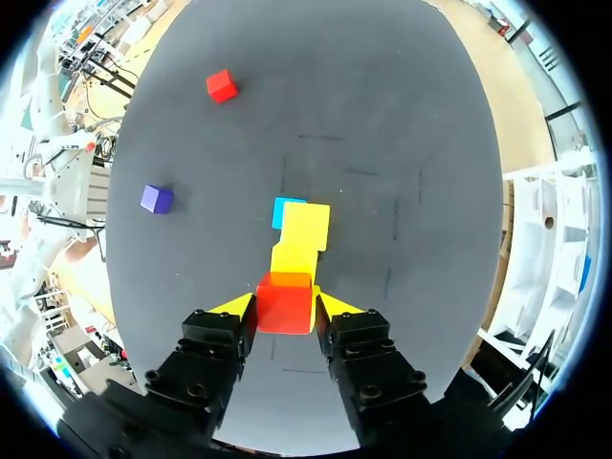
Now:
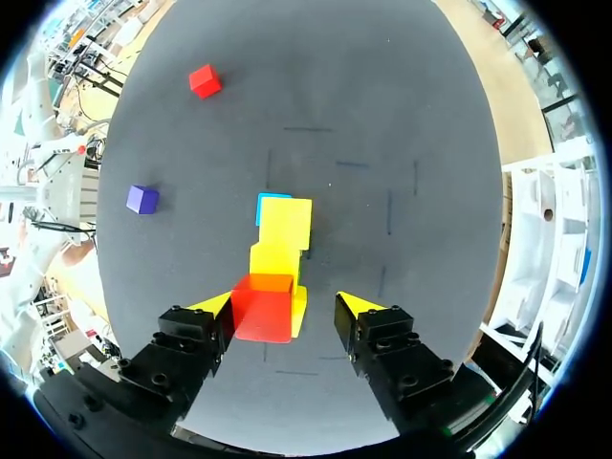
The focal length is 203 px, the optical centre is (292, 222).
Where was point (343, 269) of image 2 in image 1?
[351, 270]
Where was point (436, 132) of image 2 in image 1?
[441, 142]
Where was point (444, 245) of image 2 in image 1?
[446, 249]
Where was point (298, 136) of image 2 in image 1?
[312, 143]
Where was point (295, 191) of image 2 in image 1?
[309, 196]
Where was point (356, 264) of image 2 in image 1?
[363, 266]
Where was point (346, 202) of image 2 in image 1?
[356, 207]
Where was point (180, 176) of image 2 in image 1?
[195, 177]
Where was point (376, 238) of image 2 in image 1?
[382, 242]
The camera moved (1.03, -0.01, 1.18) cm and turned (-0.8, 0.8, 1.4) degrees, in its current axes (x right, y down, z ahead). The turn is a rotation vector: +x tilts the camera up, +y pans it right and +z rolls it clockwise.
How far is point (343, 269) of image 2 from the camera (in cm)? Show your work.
Same point in image 1: (351, 270)
Lens distortion: small
With the camera's turn undone = (351, 270) rotated by (0.8, -0.8, -1.4) degrees = (349, 265)
Shift in x = 349 - 343 = 6 px, too small to triangulate
Depth by eye: about 20.4 cm
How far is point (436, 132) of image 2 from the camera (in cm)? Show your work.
Same point in image 1: (441, 142)
Lens distortion: too large to triangulate
Depth by eye: about 18.4 cm
